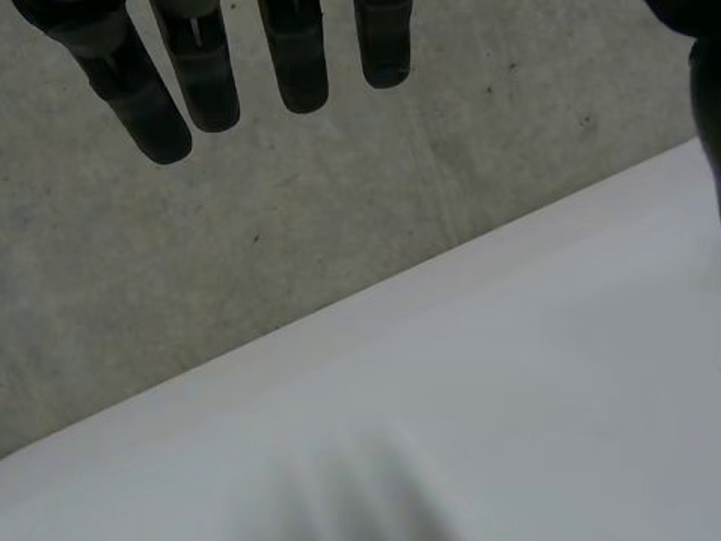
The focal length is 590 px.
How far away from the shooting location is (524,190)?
712 millimetres

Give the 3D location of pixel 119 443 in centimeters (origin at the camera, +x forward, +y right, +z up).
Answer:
(50.2, -20.2, -14.7)

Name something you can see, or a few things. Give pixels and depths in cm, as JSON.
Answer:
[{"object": "bare tabletop", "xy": [439, 532], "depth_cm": 23.9}]

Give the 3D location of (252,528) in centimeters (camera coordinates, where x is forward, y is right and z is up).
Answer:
(29.4, -5.4, -13.0)

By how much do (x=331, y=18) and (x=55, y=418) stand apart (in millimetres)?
504

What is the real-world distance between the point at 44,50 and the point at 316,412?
1.430 ft

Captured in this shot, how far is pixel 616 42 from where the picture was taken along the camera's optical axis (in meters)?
0.714

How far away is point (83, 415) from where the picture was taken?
2.057 ft

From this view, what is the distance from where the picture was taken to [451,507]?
25.2 cm

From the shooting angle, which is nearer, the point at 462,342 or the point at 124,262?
the point at 462,342

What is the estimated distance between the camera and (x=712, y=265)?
1.233 ft

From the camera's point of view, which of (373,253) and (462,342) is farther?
(373,253)

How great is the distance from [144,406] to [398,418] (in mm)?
334

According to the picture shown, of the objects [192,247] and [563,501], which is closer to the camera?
[563,501]

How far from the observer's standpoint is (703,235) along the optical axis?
429mm

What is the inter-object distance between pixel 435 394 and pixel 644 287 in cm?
16.3

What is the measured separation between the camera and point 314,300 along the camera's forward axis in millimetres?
668

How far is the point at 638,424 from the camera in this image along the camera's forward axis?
254 millimetres
